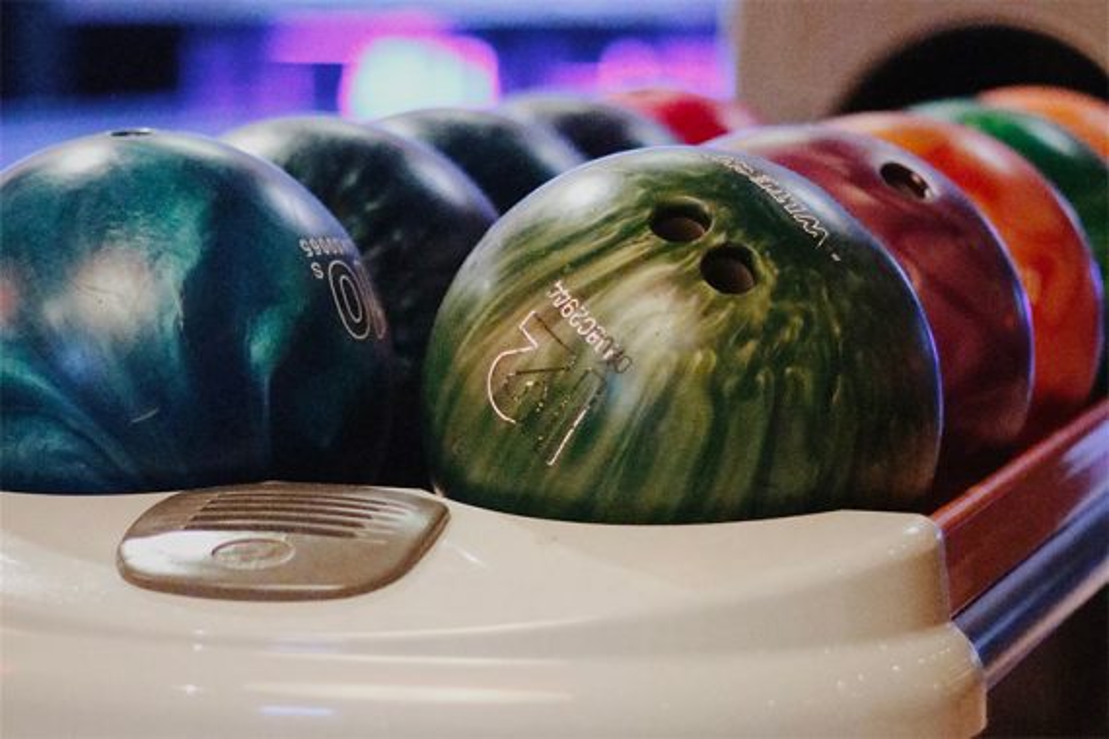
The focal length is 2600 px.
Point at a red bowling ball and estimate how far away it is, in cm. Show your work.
Position in the image: (934, 269)
Opposite edges: (818, 125), (1024, 421)
Apparent span = sqrt((1024 - 818)**2 + (421 - 125)**2) = 361 px
True span ~ 17.4 cm
Distance = focal length * true span / apparent span = 2600 * 17.4 / 361 = 125.3 cm
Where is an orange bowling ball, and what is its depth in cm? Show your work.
Position in the image: (1030, 249)
Opposite edges: (940, 121), (1092, 386)
Apparent span = sqrt((1092 - 940)**2 + (386 - 121)**2) = 305 px
True span ~ 16.5 cm
Distance = focal length * true span / apparent span = 2600 * 16.5 / 305 = 140.7 cm
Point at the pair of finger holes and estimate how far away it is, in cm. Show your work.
Position in the image: (713, 261)
Opposite edges: (660, 207), (751, 288)
Apparent span = sqrt((751 - 660)**2 + (288 - 207)**2) = 122 px
True span ~ 5.0 cm
Distance = focal length * true span / apparent span = 2600 * 5.0 / 122 = 106.6 cm
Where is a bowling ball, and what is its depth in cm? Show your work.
Position in the image: (681, 352)
Opposite edges: (429, 349), (934, 352)
Apparent span = sqrt((934 - 429)**2 + (352 - 349)**2) = 505 px
True span ~ 20.2 cm
Distance = focal length * true span / apparent span = 2600 * 20.2 / 505 = 104.0 cm
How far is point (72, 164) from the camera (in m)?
1.111
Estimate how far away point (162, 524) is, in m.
1.016
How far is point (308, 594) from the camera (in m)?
0.960
